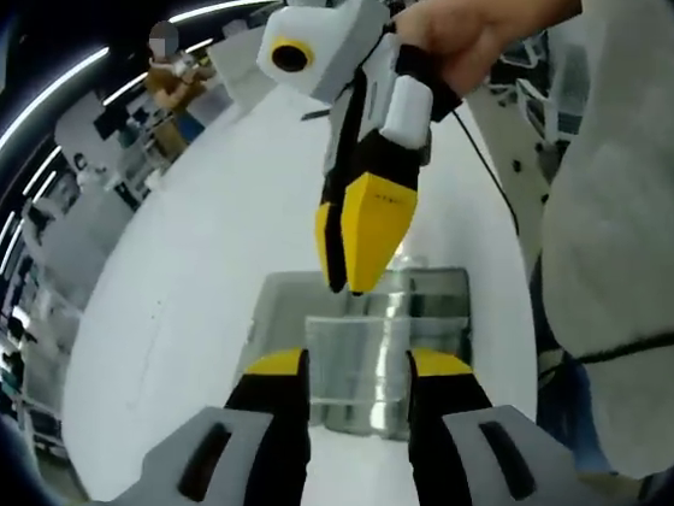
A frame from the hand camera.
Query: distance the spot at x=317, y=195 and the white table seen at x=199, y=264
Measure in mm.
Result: Approximately 259 millimetres
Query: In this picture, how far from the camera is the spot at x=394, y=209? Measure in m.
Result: Approximately 0.093 metres
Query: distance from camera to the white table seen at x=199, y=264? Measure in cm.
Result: Approximately 43.8 centimetres
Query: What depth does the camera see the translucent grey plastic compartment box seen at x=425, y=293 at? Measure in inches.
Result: Approximately 10.2 inches
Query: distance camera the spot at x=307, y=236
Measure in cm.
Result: Approximately 38.3 centimetres
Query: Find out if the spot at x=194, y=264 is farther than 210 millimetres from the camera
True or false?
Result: True
